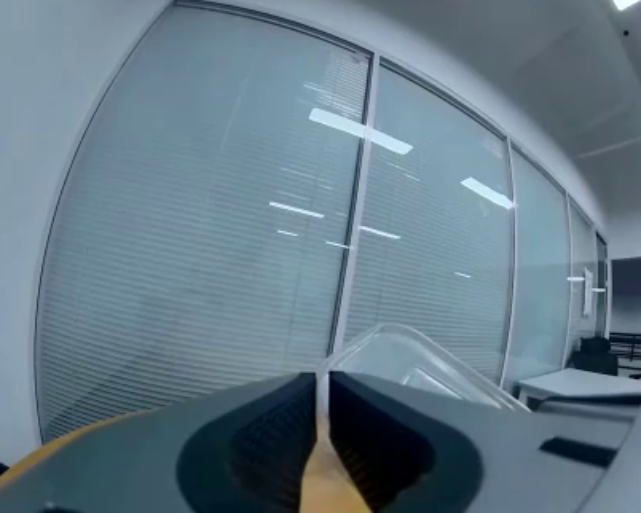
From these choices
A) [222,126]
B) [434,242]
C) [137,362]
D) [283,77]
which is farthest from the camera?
[434,242]

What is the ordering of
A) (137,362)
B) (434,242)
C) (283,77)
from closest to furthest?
1. (137,362)
2. (283,77)
3. (434,242)

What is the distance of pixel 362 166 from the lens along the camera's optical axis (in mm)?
842

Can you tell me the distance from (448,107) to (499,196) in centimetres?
53.5

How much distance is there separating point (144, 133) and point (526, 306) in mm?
1916

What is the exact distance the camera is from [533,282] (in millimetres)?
1155

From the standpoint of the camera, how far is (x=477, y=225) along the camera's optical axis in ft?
3.323

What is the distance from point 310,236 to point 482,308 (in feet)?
2.867

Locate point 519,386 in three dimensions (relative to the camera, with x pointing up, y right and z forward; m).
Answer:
(-0.734, 1.133, 1.039)

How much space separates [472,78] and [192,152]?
158.7cm

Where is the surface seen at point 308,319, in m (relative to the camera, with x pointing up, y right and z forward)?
(-0.200, -0.038, 0.745)

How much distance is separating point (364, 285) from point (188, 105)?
84.1cm

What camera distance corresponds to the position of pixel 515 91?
1.313 meters

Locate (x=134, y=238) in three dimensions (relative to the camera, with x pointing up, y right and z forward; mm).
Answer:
(55, -529, 588)

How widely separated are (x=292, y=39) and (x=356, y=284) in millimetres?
1010

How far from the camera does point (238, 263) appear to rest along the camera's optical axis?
2.247ft

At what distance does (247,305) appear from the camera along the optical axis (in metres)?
0.686

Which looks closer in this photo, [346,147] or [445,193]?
[346,147]

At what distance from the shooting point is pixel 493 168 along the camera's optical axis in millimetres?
1099

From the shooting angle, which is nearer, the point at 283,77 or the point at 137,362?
the point at 137,362

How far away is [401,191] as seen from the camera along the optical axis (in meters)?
0.887

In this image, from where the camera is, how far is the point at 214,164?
2.221 ft

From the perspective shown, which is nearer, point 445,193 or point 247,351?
point 247,351
